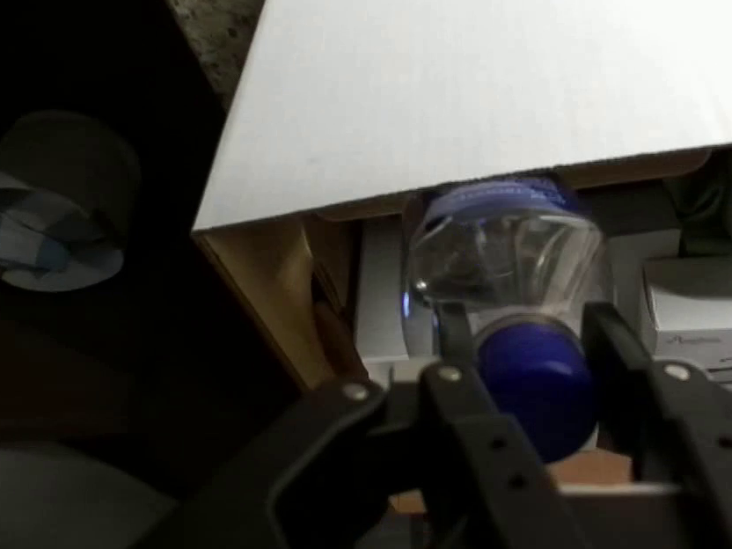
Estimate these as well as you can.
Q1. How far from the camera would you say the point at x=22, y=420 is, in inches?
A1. 65.6 in

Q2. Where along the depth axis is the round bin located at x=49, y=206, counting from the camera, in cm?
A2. 168.7 cm

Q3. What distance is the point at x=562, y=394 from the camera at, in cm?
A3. 14.3 cm

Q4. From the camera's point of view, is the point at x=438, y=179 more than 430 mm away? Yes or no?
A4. No

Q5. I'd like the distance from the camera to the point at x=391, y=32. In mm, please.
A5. 289 mm

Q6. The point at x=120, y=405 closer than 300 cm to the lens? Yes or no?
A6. Yes

